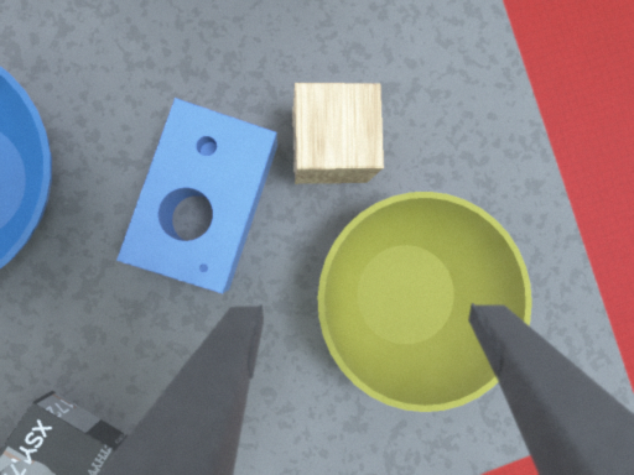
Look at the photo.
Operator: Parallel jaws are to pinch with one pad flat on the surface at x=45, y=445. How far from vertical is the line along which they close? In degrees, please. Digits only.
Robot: 0
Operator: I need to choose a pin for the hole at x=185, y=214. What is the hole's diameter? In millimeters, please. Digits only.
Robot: 26
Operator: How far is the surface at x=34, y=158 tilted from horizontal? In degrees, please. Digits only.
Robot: 42
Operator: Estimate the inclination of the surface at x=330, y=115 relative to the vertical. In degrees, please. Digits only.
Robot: 90
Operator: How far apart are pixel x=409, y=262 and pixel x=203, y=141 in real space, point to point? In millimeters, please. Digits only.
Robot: 125
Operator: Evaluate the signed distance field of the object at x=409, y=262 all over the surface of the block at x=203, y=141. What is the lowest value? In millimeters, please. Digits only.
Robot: 42
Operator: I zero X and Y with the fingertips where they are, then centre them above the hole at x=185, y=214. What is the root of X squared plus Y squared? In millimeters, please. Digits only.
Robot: 75
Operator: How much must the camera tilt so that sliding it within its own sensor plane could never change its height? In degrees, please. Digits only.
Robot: 6
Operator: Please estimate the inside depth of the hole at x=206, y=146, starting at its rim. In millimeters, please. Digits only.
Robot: 11
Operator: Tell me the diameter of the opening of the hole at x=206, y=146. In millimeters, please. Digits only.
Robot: 10
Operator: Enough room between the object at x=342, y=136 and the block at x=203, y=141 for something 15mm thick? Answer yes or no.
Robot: No
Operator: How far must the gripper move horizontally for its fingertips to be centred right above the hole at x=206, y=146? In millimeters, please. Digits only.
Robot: 88
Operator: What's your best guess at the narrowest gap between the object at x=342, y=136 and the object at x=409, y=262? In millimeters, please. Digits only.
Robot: 14
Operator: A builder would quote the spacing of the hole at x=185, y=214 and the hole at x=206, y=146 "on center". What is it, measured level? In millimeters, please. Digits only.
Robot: 34
